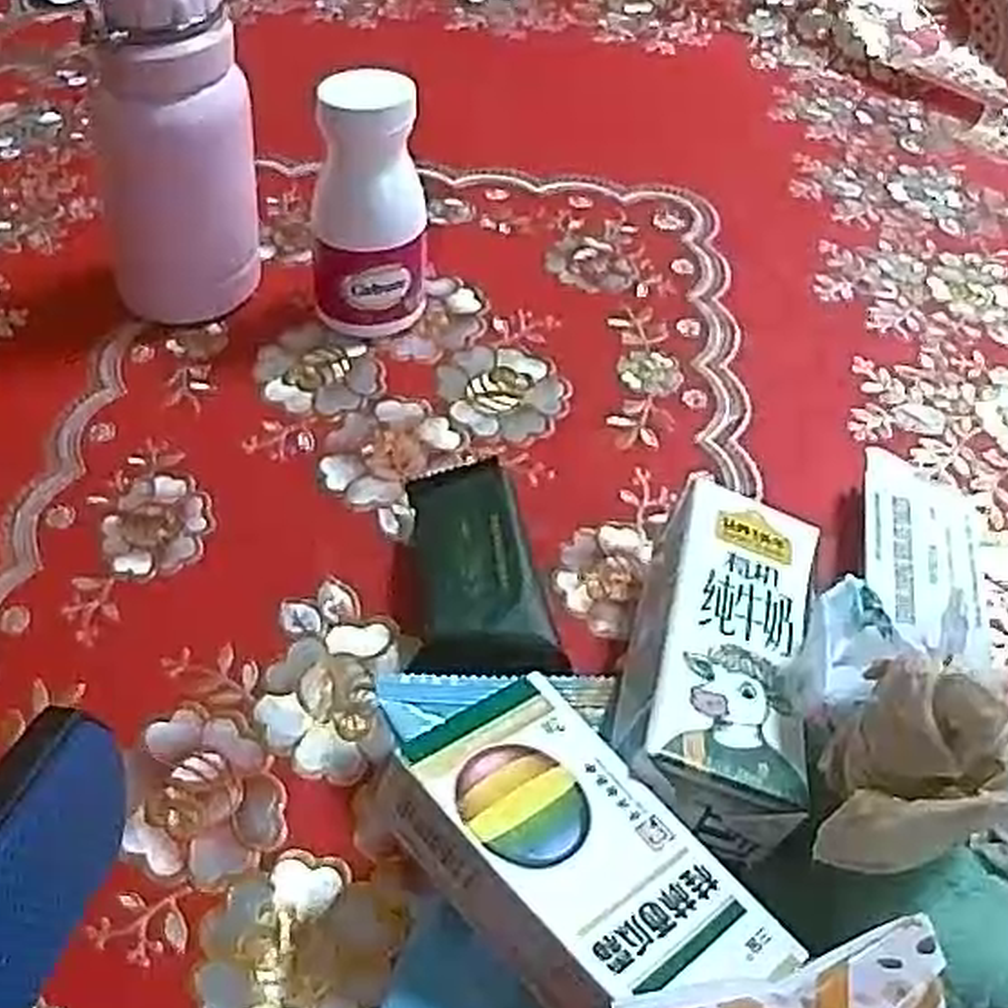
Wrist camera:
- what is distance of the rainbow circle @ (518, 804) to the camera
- 9.8 inches.
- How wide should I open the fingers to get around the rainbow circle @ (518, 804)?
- 1.3 inches.
